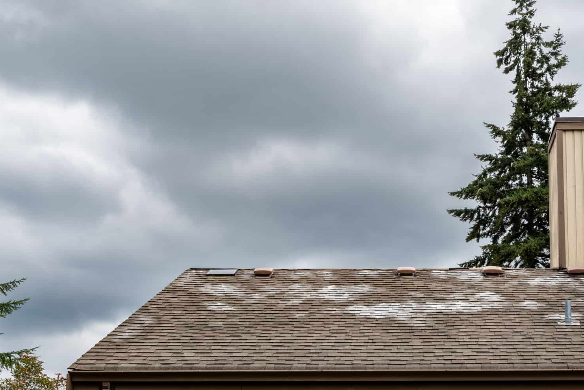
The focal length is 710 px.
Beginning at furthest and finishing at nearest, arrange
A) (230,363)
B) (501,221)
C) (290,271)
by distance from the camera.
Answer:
(501,221) → (290,271) → (230,363)

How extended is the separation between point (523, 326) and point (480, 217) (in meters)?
14.7

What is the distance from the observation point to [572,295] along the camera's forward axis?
10650 millimetres

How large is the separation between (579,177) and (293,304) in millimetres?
5936

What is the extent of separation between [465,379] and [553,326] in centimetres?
187

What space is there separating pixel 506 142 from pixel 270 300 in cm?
1527

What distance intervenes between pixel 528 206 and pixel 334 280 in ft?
38.3

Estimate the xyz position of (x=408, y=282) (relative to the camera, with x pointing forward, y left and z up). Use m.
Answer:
(11.81, -1.94, -1.46)

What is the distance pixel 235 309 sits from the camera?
10.6 m

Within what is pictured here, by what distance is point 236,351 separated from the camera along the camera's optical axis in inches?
353

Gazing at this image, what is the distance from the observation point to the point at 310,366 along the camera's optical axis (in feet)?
27.7

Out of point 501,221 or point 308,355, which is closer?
point 308,355

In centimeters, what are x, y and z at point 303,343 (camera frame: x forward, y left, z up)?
(916, -15, -191)

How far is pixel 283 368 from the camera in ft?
27.7

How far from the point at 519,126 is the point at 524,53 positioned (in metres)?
2.58

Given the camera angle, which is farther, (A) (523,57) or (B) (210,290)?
(A) (523,57)

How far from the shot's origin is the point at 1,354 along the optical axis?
18882 mm

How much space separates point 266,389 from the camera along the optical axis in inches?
336

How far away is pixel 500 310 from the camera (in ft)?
33.0

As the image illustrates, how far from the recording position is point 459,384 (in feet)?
27.4

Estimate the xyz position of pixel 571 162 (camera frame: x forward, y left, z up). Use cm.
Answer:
(1284, -512, 59)

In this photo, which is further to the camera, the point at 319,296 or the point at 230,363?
the point at 319,296

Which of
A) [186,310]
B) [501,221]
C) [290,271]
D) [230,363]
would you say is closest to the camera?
[230,363]
